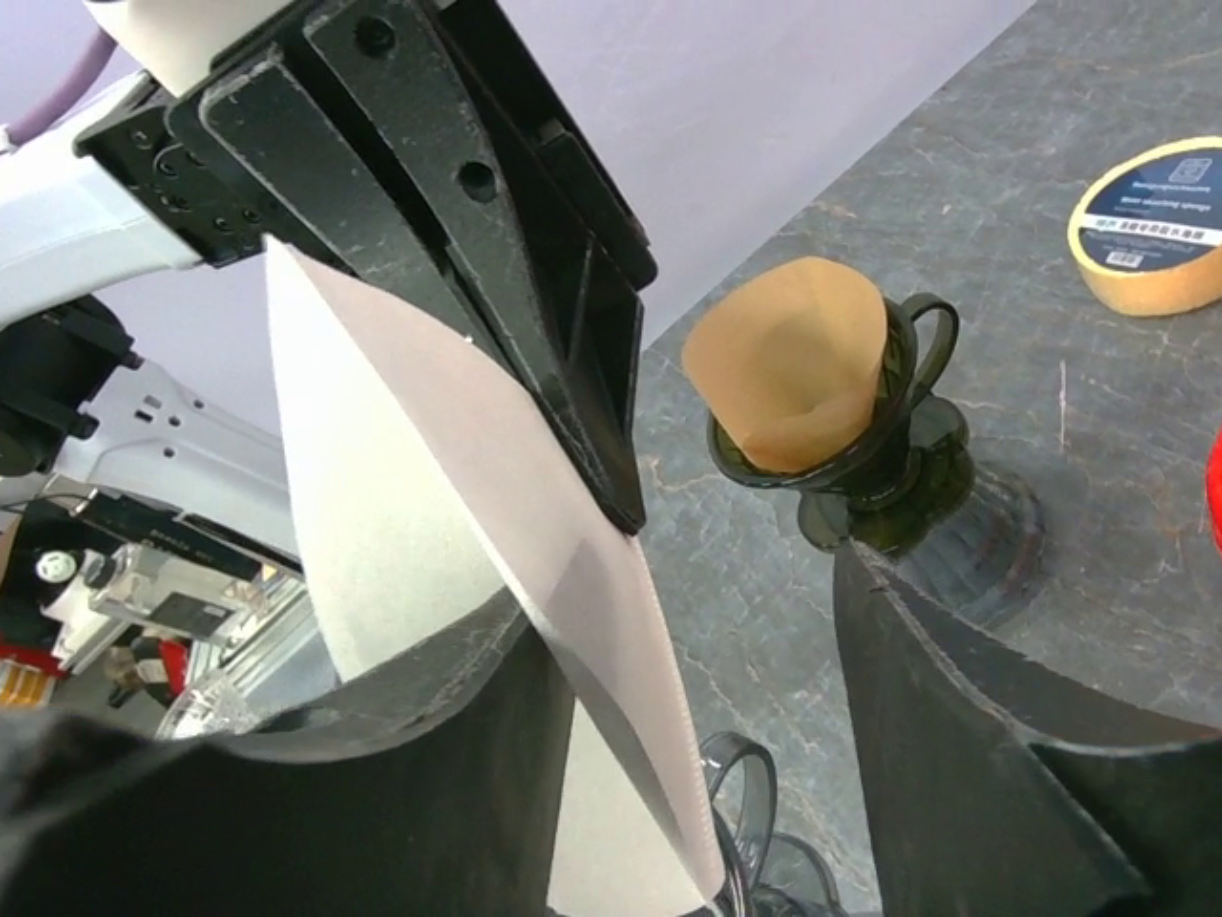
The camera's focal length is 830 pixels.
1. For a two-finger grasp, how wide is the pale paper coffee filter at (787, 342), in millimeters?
80 mm wide.
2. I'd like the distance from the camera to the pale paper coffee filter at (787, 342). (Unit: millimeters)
354 mm from the camera.
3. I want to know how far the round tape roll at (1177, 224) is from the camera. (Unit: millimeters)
Roughly 458 mm from the viewpoint.
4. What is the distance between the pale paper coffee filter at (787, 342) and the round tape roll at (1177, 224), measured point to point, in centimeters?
I get 26.2 cm.
